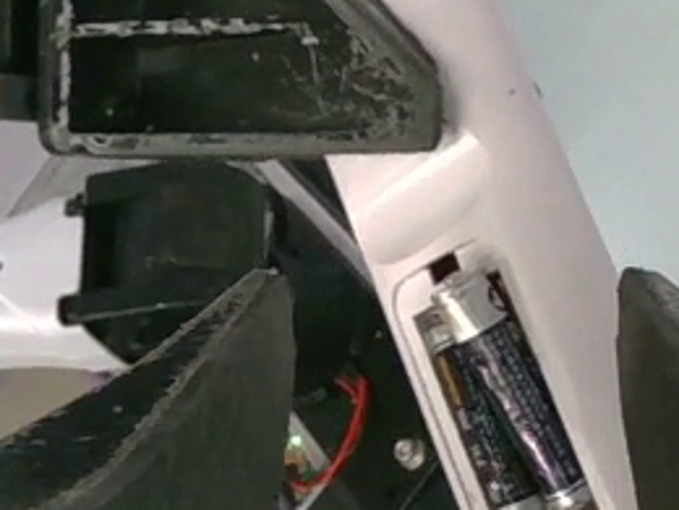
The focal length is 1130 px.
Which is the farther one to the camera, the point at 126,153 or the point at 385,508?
the point at 385,508

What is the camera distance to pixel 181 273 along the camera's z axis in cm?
45.3

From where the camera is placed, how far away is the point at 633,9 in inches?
20.32

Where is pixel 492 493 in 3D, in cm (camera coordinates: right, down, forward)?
(2.7, 4.1, 19.5)

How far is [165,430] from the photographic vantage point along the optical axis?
94 millimetres

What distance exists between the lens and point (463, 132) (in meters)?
0.195

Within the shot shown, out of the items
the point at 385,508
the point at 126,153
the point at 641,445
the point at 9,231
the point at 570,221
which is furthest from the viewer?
the point at 385,508

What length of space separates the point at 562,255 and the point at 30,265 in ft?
1.050

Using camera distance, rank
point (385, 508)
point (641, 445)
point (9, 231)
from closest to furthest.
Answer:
point (641, 445), point (9, 231), point (385, 508)

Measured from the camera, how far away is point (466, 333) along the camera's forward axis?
19.5 cm

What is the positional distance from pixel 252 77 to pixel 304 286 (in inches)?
12.42

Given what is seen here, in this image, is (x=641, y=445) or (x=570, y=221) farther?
(x=570, y=221)

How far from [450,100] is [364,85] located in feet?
0.051

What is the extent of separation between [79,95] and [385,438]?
0.330 metres

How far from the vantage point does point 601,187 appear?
49.8cm

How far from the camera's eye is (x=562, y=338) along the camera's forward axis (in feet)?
0.616

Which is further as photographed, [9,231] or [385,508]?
[385,508]

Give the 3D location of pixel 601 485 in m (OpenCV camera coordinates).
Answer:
(0.043, 0.038, 0.184)

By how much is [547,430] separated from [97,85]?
109mm

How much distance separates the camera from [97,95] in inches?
8.81

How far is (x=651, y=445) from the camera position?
0.129 m

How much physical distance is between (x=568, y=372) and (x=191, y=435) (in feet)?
0.332

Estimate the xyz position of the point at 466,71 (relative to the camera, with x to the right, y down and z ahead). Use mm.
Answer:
(23, -32, 197)
